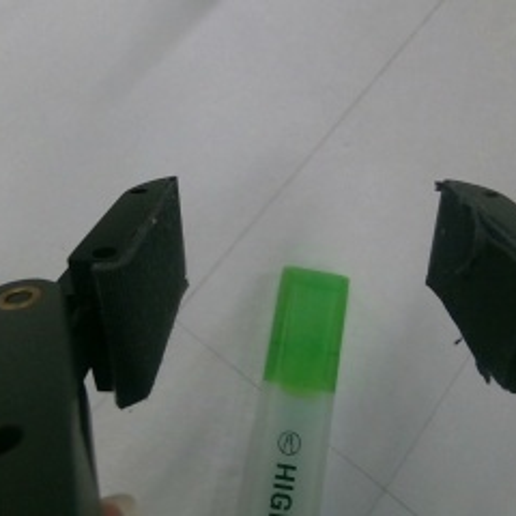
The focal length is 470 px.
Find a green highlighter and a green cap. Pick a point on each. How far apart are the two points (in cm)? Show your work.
Green highlighter: pixel (289, 454), depth ~ 14.5 cm
Green cap: pixel (304, 351), depth ~ 15.2 cm
Offset across the image ~ 3.1 cm
Depth offset = 15.2 - 14.5 = 0.7 cm
Total distance = sqrt(offset across the image**2 + depth offset**2) = sqrt(3.1**2 + 0.7**2) = 3.2 cm
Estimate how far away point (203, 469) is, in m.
0.153
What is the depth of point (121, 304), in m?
0.079
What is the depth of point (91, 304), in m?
0.080
